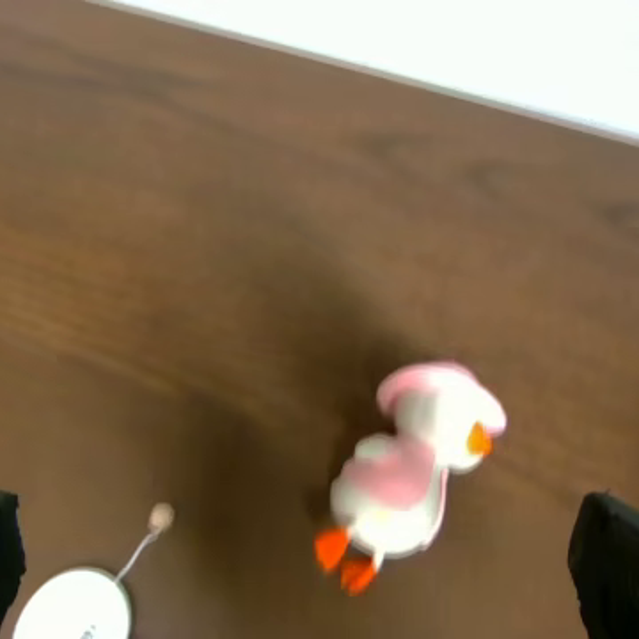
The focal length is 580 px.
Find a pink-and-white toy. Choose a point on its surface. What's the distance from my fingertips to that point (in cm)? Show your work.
Where the fingertips would meet: pixel (282, 525), depth ≈ 9.5 cm
Pink-and-white toy: pixel (448, 414), depth ≈ 29.0 cm
Forward = object depth − fingertip depth = 29.0 − 9.5 = 19.5 cm
Right of the fingertips ≈ 8.1 cm
Down from the fingertips ≈ 1.3 cm
Distance = √(forward² + right² + down²) = √(19.5² + 8.1² + 1.3²) = 21.2 cm
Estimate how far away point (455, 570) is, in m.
0.304
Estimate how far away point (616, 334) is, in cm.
39.6
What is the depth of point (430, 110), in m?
0.499
